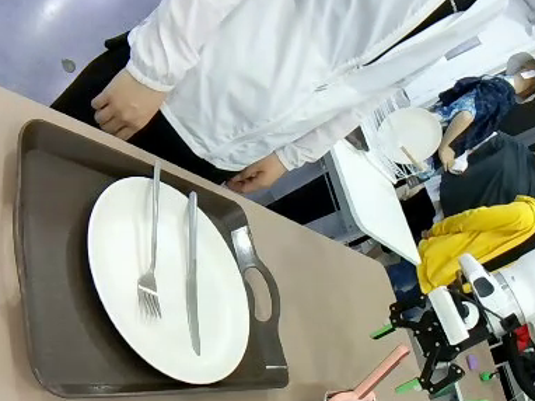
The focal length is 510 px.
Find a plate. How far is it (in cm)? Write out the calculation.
Location: (121, 215)
Edge pixels: (118, 181), (217, 380)
Size in pixels = √((217 - 118)² + (380 - 181)²) = 222 px
True size ≈ 25.1 cm
Depth = focal length × true size / size in pixels = 510 × 25.1 / 222 = 57.7 cm
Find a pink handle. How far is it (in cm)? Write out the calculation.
Location: (401, 352)
Edge pixels: (356, 396), (406, 346)
Size in pixels = √((406 - 356)² + (396 - 346)²) = 71 px
True size ≈ 10.7 cm
Depth = focal length × true size / size in pixels = 510 × 10.7 / 71 = 76.9 cm
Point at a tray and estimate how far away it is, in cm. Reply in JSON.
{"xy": [80, 358], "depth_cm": 43.4}
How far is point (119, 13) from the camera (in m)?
2.21
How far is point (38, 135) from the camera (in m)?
0.46
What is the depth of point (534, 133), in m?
3.75
